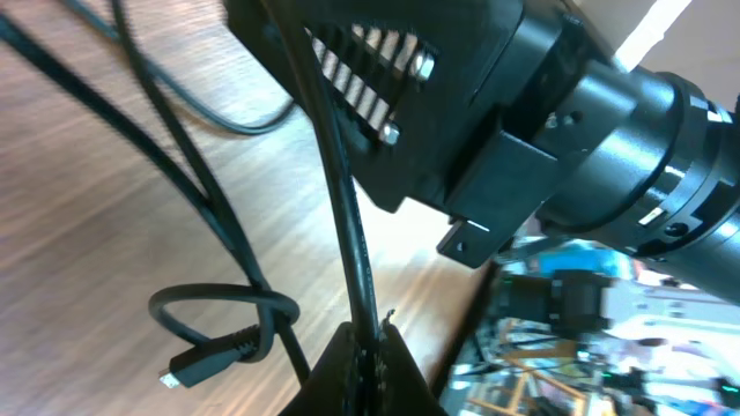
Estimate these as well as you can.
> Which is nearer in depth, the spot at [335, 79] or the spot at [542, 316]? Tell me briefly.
The spot at [335, 79] is closer to the camera.
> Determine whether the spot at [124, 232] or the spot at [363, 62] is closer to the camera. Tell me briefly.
Looks like the spot at [363, 62].
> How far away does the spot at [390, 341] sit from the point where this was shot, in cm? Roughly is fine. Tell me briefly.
Approximately 8 centimetres.
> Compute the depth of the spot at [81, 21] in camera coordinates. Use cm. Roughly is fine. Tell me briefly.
It's about 17 centimetres away.
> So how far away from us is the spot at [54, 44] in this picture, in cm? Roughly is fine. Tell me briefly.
Estimated at 16 centimetres.
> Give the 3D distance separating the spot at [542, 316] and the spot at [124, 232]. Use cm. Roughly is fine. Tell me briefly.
They're about 47 centimetres apart.
